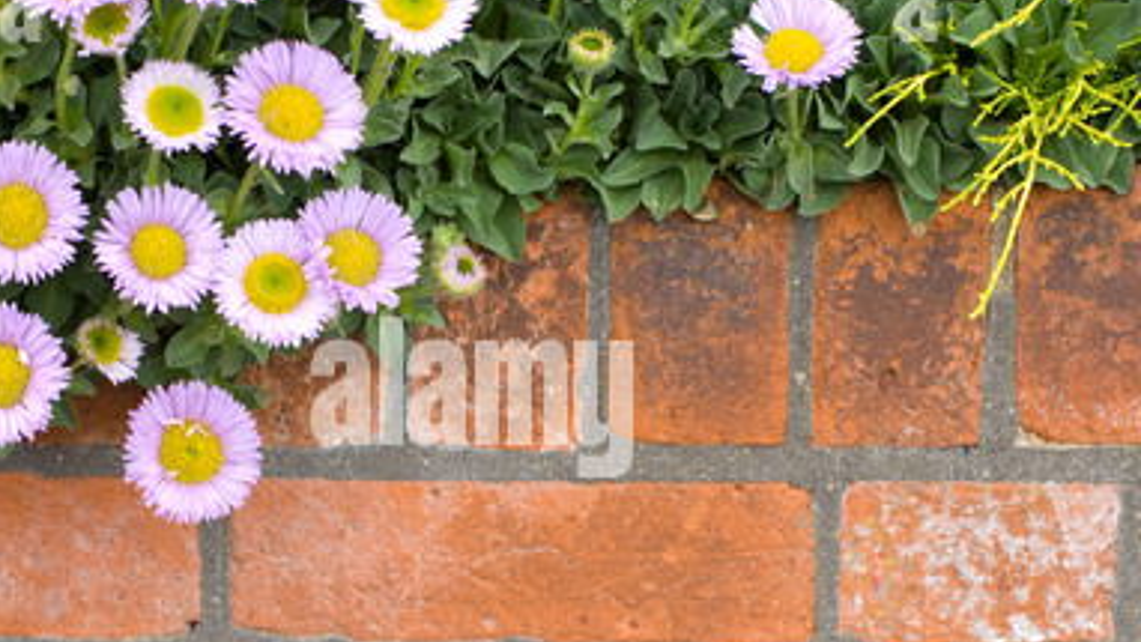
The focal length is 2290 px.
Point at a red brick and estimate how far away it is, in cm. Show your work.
Position in the image: (524, 565)
Endpoints: (237, 559), (810, 565)
Apparent size = √((810 - 237)² + (565 - 559)²) = 573 px
Real size ≈ 22.0 cm
Depth = focal length · real size / apparent size = 2290 · 22.0 / 573 = 87.9 cm
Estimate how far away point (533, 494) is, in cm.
87.4
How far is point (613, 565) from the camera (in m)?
0.88
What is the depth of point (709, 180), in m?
0.84
